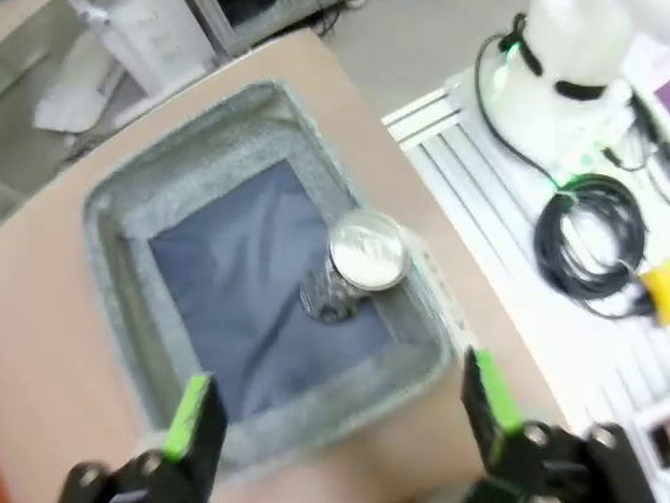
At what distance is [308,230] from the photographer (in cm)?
39.5

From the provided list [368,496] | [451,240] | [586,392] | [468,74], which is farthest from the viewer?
[468,74]

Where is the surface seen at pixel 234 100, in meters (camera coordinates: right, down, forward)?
(-0.086, -0.131, 0.360)

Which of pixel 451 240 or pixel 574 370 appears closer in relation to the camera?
pixel 451 240

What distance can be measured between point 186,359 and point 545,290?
40.1 centimetres

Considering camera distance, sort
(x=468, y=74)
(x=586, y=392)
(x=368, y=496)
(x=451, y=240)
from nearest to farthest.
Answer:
(x=368, y=496), (x=451, y=240), (x=586, y=392), (x=468, y=74)

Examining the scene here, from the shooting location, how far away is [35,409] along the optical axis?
389mm

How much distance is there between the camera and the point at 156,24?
1.309 m

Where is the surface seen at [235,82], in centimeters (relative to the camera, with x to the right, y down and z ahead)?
(-11.0, -19.0, 46.2)

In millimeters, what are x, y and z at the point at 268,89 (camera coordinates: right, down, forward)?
(-56, -140, 361)

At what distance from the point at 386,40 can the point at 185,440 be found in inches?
64.36

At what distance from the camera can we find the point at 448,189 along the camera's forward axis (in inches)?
21.01

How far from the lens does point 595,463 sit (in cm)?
8.0

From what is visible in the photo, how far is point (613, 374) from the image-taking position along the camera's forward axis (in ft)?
1.449

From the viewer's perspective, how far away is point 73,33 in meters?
1.835

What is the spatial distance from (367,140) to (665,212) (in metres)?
0.422

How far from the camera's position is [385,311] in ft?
1.195

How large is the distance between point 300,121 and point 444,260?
177 mm

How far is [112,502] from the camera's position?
0.083 metres

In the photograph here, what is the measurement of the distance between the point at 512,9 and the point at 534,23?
4.720ft

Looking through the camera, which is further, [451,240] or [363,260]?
[451,240]

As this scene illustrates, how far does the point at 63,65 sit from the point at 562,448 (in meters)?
2.271

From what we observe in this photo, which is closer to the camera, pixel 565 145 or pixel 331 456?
pixel 331 456
